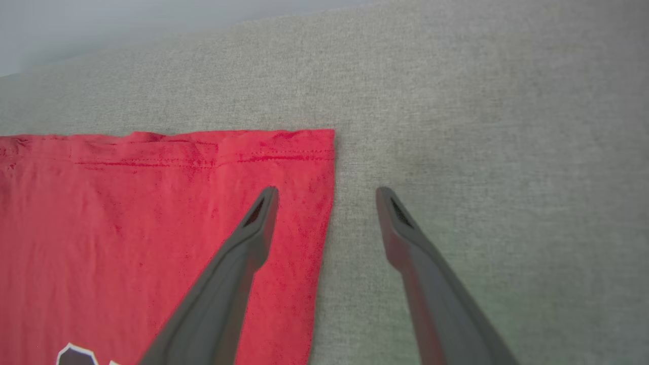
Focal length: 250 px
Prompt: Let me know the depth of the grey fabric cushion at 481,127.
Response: Estimated at 13.4 centimeters.

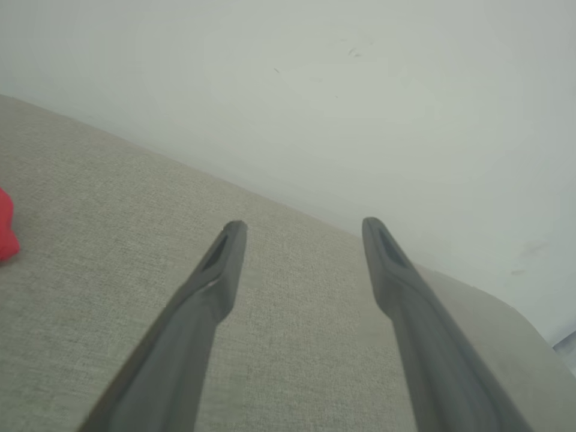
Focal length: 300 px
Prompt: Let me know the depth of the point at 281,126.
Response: Estimated at 56.2 centimeters.

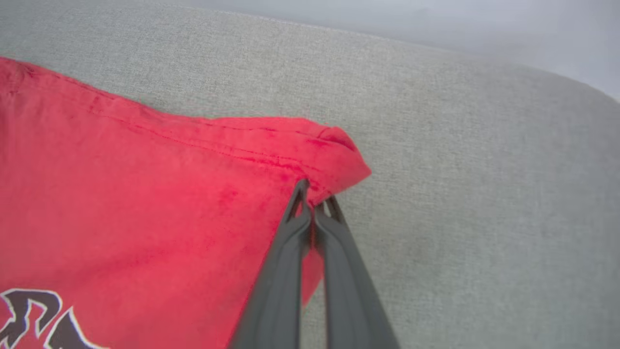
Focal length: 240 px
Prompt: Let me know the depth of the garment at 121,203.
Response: Estimated at 17.8 centimeters.

